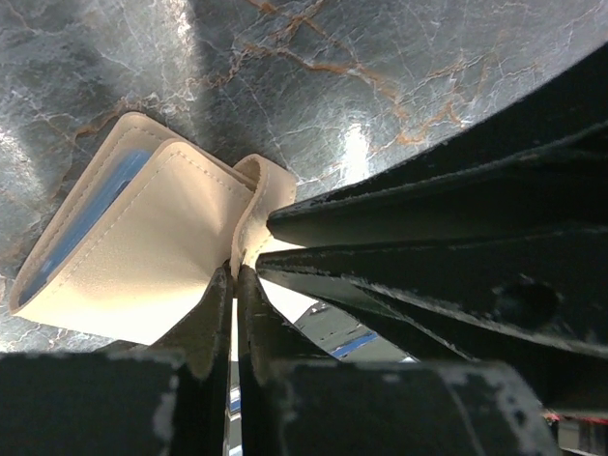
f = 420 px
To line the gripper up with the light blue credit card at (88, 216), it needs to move 4.3 centimetres to the left.
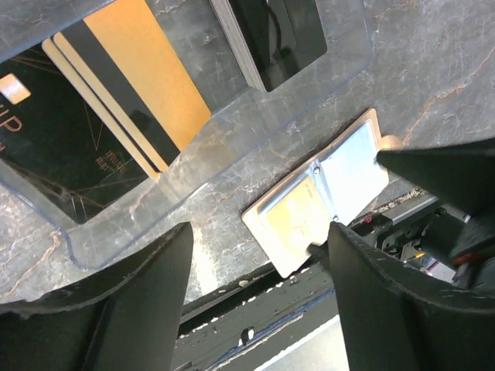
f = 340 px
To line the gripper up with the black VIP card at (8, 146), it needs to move 11.6 centimetres to the left.
